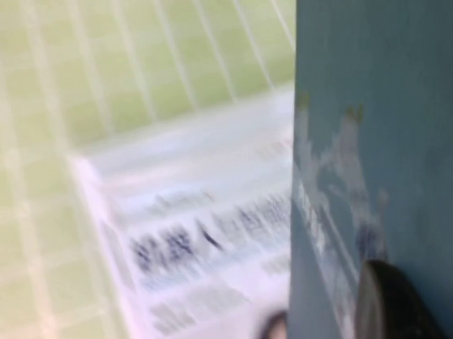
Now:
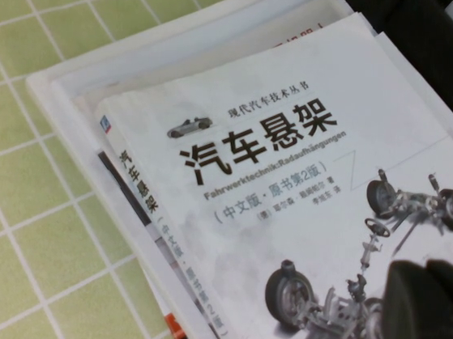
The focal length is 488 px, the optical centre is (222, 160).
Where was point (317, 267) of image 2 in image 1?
out of view
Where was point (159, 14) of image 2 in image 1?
[193, 104]
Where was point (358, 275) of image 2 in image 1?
out of view
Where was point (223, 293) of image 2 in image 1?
out of view
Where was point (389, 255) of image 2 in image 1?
out of view
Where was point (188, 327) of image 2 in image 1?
out of view
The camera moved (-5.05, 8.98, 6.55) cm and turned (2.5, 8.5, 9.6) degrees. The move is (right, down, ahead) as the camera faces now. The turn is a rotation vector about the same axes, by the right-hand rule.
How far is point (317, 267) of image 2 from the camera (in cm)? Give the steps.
In image 1: out of view, so can't triangulate
Depth ≈ 24.0 cm
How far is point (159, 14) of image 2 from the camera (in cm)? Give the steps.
In image 1: (193, 104)
Lens distortion: small
With the camera's turn undone = (193, 104) rotated by (-2.5, -8.5, -9.6) degrees = (112, 136)
Shift in y = 136 − 14 = 122 px
Pixels from centre = 136 − 160 = -24 px
Depth = (focal length × move down − pixels from centre × move ahead) ÷ shift = (488 × 8.98 − (-24) × 6.55) ÷ 122 = (4382.24 − (-157.2)) ÷ 122 = 4539.44 ÷ 122 = 37.2 cm
